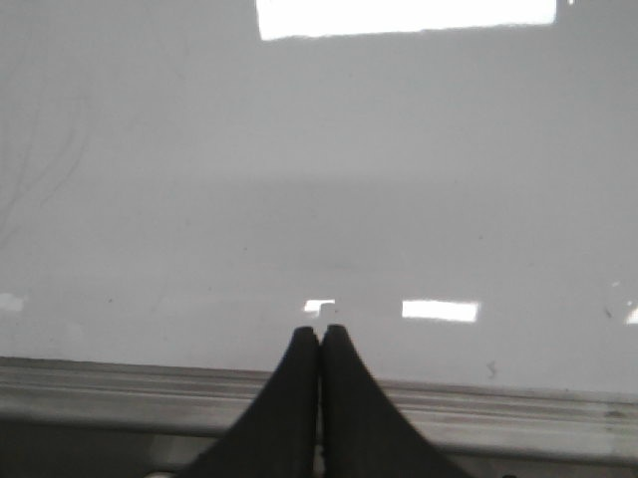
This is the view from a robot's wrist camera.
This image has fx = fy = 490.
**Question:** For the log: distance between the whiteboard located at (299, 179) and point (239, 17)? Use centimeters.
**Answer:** 6.3

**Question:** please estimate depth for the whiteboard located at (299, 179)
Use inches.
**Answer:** 6.6

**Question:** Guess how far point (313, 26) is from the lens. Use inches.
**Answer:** 6.8

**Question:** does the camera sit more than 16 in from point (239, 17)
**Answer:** nope

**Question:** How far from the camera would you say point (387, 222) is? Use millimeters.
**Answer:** 165

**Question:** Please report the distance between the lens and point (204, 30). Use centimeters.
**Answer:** 17.6

